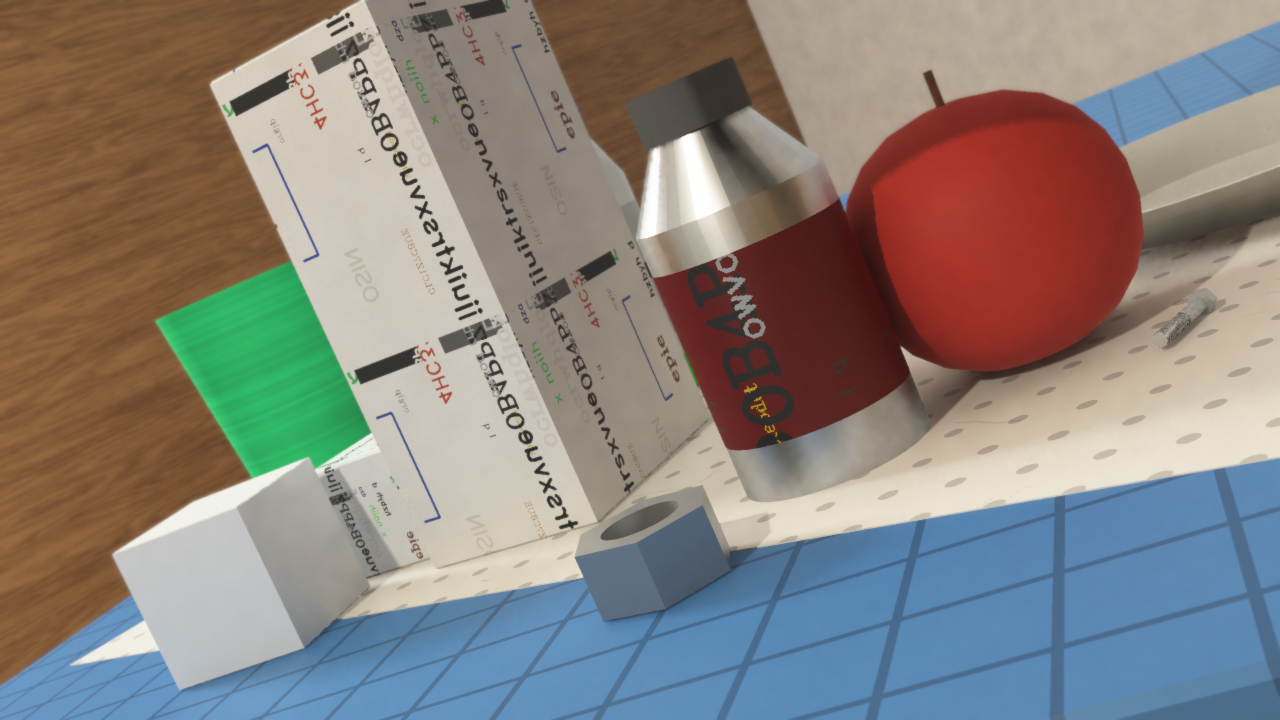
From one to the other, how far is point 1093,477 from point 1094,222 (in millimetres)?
97

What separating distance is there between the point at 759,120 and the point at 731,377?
0.215 feet

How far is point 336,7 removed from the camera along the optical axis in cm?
377.9

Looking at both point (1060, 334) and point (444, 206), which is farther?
point (444, 206)

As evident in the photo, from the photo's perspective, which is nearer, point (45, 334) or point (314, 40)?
point (314, 40)

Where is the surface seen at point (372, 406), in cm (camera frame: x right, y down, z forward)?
(-8.2, 1.4, 46.8)

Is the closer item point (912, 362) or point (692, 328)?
point (692, 328)

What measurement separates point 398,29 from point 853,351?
6.42 inches

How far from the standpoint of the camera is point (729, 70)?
1.256 ft

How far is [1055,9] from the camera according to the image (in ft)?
13.274

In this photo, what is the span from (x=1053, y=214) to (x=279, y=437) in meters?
0.339

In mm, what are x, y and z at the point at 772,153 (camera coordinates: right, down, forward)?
(33, -51, 377)

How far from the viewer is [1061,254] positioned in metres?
0.380

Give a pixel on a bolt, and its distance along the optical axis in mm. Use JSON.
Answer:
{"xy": [1181, 321], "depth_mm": 378}

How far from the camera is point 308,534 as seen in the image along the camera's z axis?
0.473m

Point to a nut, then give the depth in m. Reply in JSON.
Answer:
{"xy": [653, 554], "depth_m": 0.341}

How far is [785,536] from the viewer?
0.358m

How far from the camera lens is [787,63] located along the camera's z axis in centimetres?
472.9

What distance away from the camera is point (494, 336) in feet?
1.449
